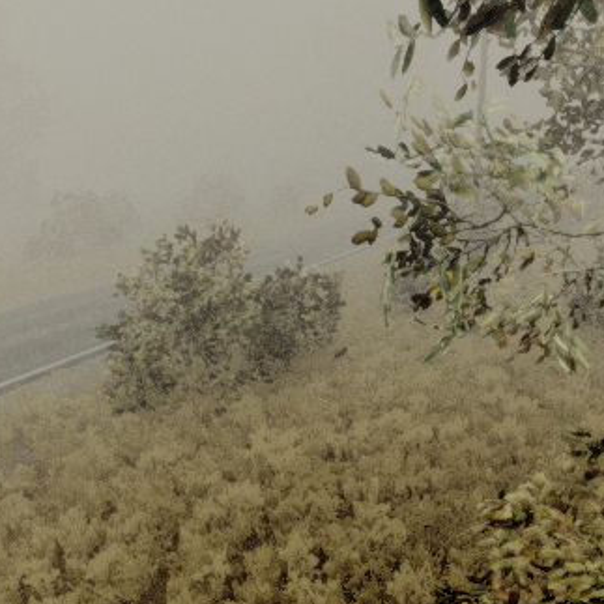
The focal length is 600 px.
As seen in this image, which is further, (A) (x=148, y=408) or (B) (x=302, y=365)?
(B) (x=302, y=365)

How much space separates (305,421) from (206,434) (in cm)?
178

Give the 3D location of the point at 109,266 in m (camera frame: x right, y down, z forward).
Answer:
(-9.51, -1.46, 31.18)

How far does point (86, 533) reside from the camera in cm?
765

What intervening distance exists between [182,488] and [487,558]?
20.1 feet

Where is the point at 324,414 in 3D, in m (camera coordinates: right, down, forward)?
(0.42, 2.10, 10.77)

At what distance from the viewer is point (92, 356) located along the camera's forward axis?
51.7ft

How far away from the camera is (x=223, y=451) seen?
9.72m

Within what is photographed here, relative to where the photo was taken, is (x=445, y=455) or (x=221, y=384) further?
(x=221, y=384)

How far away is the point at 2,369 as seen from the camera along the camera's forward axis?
48.4ft

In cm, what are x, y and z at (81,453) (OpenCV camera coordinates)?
(-354, 248, 952)

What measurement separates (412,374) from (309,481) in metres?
5.01

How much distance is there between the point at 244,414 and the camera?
1062cm

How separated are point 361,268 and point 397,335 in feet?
33.2

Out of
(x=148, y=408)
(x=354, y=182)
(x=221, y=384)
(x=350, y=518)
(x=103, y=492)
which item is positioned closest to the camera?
(x=354, y=182)

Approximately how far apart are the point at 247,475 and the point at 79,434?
346 centimetres

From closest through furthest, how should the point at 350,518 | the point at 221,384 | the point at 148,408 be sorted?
the point at 350,518 → the point at 148,408 → the point at 221,384

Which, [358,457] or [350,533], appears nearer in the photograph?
[350,533]

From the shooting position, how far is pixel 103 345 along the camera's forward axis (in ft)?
53.7

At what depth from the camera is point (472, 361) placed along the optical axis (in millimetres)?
12721

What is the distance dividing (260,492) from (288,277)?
19.4 feet

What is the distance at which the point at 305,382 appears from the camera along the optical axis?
12.7m
